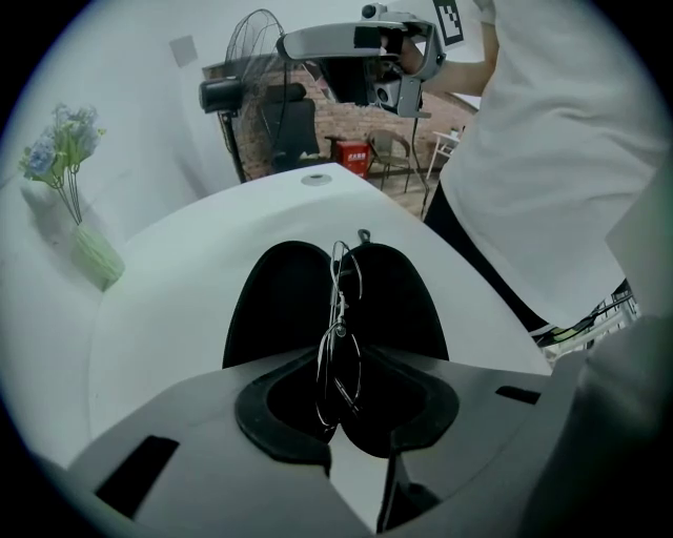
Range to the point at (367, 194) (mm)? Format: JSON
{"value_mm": 272}

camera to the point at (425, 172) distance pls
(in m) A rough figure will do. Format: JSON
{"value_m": 2.10}

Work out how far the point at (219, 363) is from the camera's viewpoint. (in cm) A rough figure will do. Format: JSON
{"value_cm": 11}

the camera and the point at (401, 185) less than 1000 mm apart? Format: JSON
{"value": false}

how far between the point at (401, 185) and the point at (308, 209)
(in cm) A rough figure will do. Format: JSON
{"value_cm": 209}

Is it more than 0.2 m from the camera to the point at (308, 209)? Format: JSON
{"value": true}

